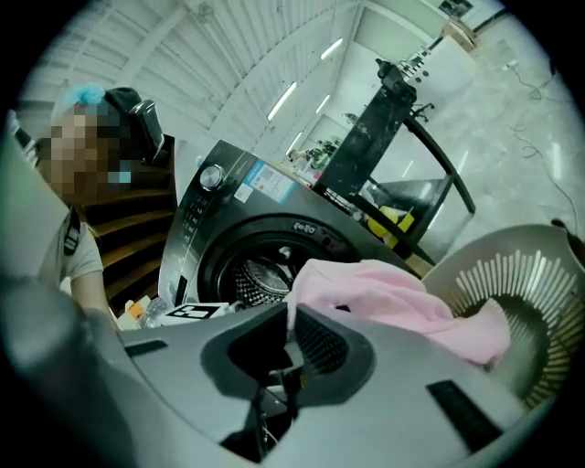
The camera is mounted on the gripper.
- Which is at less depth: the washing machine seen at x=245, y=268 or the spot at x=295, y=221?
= spot at x=295, y=221
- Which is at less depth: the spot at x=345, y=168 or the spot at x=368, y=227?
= spot at x=345, y=168
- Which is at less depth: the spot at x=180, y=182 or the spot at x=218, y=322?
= spot at x=218, y=322
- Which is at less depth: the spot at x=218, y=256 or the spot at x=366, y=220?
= spot at x=218, y=256
